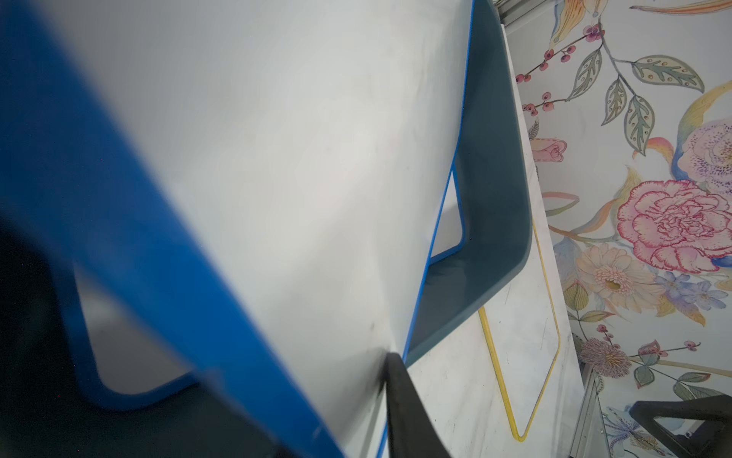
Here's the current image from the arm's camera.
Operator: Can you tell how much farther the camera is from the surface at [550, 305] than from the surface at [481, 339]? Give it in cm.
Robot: Roughly 14.2 cm farther from the camera.
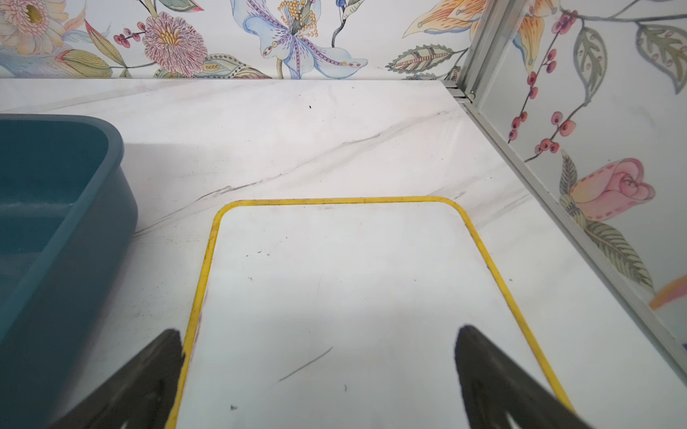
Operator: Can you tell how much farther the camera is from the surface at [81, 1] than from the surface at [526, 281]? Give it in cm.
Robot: Roughly 8.8 cm farther from the camera.
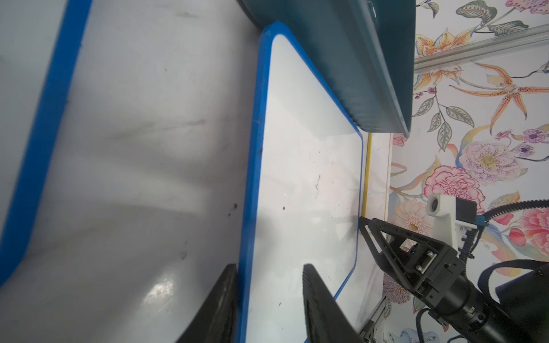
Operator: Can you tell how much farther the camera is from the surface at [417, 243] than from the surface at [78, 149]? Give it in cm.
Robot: Roughly 17.4 cm farther from the camera.
